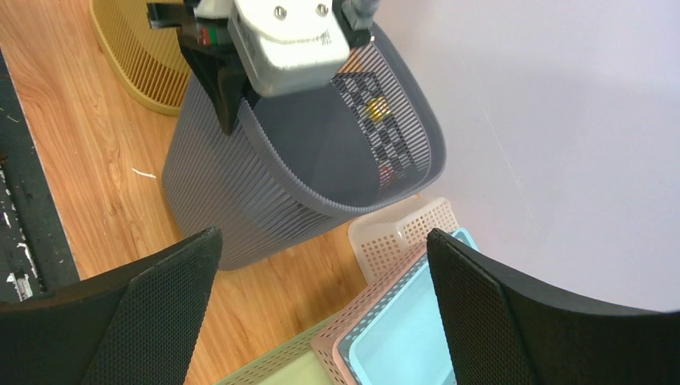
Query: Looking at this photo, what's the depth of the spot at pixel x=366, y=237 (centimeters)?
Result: 68.6 cm
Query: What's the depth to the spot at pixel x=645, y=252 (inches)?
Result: 22.8 in
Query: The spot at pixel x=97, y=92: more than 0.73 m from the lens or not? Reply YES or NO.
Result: NO
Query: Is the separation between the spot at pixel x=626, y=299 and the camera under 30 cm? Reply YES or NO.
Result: NO
